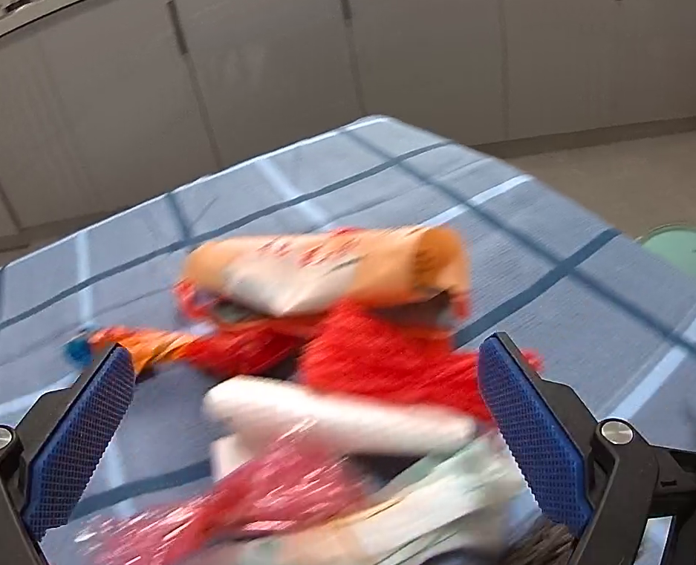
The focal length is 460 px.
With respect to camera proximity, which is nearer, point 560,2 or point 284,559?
point 284,559

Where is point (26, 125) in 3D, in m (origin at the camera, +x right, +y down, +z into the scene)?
(-0.977, -0.450, 1.086)

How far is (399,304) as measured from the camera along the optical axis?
212mm

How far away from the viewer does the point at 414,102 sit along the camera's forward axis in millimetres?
1187

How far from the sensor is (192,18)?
38.00 inches

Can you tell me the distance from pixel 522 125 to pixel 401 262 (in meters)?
1.253

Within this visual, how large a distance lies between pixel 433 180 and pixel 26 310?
0.393m

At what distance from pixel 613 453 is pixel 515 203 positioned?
1.071 feet

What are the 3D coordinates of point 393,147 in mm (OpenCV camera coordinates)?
(49, -140, 466)

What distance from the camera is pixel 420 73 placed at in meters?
1.129

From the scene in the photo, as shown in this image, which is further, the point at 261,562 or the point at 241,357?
the point at 241,357

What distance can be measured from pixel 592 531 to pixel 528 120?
1397 millimetres

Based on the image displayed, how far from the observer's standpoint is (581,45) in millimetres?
1087

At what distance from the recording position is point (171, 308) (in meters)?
0.322

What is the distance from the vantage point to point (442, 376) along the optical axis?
19.9cm

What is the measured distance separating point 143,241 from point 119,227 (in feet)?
0.169

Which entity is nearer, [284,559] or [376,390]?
[284,559]

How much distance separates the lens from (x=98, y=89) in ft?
3.457

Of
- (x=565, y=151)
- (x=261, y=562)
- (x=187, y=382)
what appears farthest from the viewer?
(x=565, y=151)

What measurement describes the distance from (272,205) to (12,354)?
0.270 metres

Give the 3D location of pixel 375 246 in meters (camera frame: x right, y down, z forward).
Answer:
(0.013, -0.017, 0.219)

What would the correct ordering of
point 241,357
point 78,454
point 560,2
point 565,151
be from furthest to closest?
point 565,151 → point 560,2 → point 241,357 → point 78,454

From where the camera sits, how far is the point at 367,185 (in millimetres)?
419
